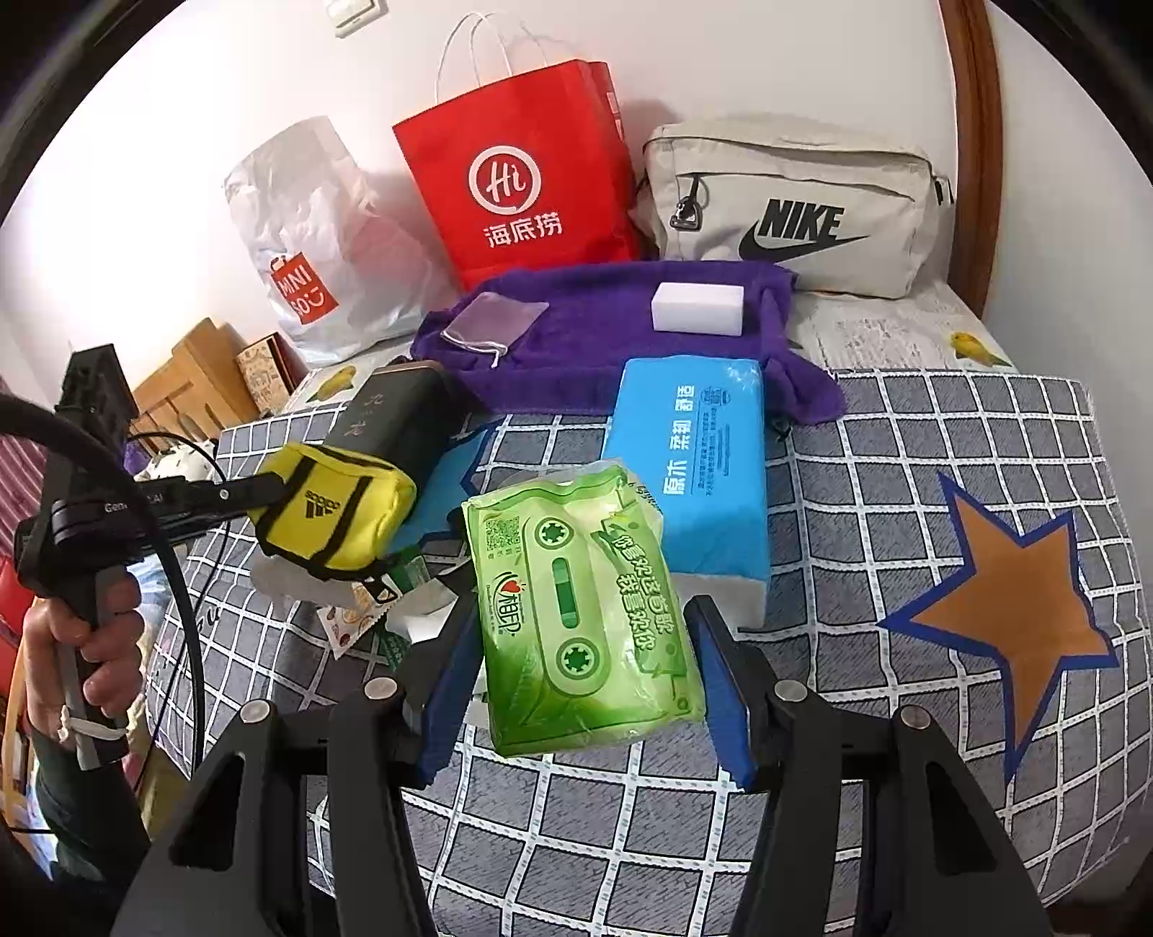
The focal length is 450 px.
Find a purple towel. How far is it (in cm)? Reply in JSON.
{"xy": [606, 330], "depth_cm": 40.8}
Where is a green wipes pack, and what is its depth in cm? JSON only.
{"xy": [590, 659], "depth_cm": 9.4}
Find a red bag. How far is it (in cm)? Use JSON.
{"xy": [522, 170], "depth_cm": 37.6}
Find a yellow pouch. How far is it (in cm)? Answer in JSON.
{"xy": [338, 515], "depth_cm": 21.9}
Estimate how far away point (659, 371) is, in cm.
26.2
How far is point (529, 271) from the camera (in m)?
0.472
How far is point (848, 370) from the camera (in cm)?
29.2
